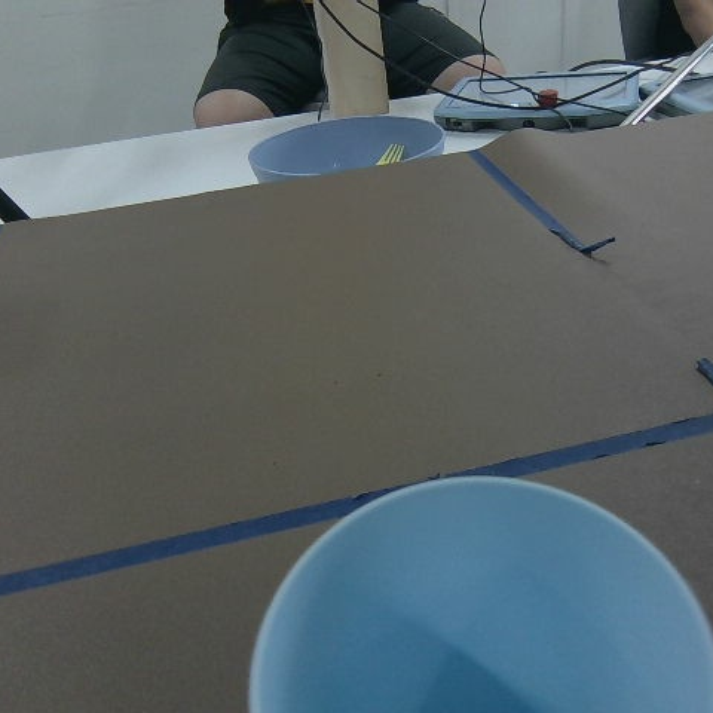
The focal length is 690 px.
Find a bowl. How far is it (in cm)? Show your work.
Pixel: (337, 144)
Edge pixels: (248, 160), (440, 128)
Apparent size = √((440 - 248)² + (160 - 128)²) = 195 px
Real size ≈ 19.9 cm
Depth = focal length · real size / apparent size = 690 · 19.9 / 195 = 70.4 cm
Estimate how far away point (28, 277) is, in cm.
47.1
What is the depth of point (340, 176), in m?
0.589
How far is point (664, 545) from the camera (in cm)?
23.5
